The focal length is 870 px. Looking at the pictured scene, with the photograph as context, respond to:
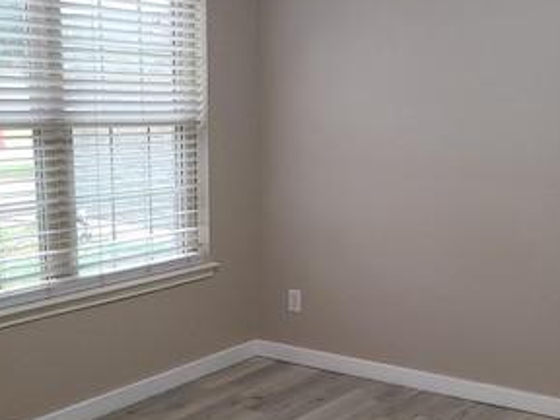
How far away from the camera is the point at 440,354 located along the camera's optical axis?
4.16 m

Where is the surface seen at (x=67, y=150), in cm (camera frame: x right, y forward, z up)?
(-87, 373, 24)

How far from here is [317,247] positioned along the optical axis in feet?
14.9

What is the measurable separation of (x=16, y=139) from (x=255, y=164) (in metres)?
1.46

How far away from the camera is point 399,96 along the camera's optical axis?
13.6ft

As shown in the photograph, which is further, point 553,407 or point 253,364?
point 253,364

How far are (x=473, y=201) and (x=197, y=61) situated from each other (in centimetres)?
148

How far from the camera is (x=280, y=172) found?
15.1 ft

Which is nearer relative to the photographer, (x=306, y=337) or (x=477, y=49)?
(x=477, y=49)

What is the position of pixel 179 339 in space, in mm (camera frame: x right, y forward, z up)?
(-487, 4284, -635)

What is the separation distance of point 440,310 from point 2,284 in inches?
77.5

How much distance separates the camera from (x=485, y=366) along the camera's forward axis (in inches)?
158

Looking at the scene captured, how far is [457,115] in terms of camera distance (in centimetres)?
398

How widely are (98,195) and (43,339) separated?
662 millimetres

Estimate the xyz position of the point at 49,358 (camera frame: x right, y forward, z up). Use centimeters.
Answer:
(-95, 365, -62)

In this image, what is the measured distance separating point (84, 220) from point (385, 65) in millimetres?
1567

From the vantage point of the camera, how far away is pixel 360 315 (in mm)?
4415

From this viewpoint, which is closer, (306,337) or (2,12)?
(2,12)

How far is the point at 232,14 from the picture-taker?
14.6 feet

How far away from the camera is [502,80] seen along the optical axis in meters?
3.84

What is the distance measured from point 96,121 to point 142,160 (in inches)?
13.6
